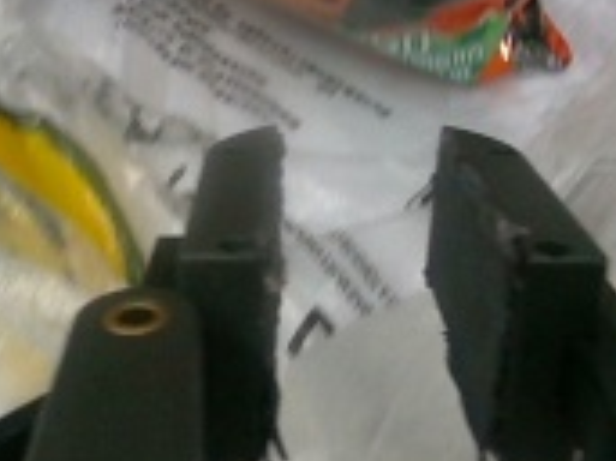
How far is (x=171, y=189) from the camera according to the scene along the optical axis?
214mm

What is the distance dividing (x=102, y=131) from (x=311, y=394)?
9.4 centimetres

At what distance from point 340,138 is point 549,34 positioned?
72 mm

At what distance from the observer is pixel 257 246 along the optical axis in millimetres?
75

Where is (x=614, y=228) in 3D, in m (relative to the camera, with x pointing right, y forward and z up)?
(0.081, 0.213, 0.001)

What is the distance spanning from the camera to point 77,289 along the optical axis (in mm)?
205

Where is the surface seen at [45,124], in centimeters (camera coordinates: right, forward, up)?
(-7.5, 21.9, 3.0)

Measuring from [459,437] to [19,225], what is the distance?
12.7 centimetres

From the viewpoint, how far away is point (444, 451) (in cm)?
18.5

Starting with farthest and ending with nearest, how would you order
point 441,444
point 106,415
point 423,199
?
1. point 423,199
2. point 441,444
3. point 106,415

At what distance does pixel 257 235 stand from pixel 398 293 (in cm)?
12.7

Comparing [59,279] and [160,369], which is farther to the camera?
[59,279]

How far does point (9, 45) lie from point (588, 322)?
0.689ft

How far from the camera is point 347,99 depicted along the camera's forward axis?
233 millimetres

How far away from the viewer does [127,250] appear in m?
0.205

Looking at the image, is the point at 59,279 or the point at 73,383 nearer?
the point at 73,383

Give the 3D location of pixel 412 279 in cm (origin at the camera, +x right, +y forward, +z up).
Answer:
(2.6, 20.2, -1.2)

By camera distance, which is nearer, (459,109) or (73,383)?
(73,383)

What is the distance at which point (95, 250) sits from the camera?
0.206m

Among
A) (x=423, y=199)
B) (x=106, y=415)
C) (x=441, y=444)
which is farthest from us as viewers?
(x=423, y=199)

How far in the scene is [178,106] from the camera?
23.1cm

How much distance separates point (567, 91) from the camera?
23.4 cm

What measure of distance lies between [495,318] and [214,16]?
19.0cm
